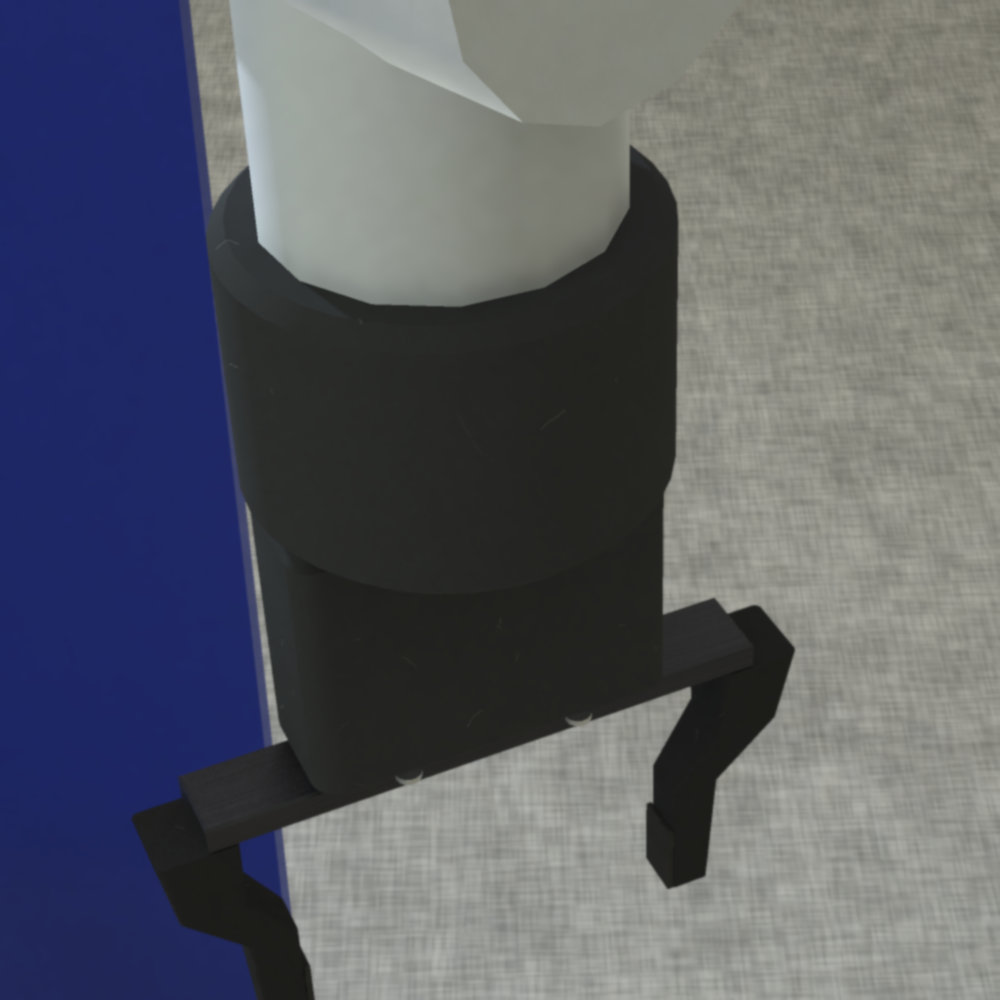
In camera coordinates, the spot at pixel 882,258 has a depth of 275.3 cm.
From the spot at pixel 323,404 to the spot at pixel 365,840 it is 172.6 cm.
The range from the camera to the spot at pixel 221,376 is 72.3 cm.
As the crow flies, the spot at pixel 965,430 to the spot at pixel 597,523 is 217.8 cm.
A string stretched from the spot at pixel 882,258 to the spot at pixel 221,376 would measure 211.5 cm.
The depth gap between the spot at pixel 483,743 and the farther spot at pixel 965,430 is 207.0 cm.
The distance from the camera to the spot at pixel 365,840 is 204.3 cm.
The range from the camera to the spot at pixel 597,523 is 36.7 cm.
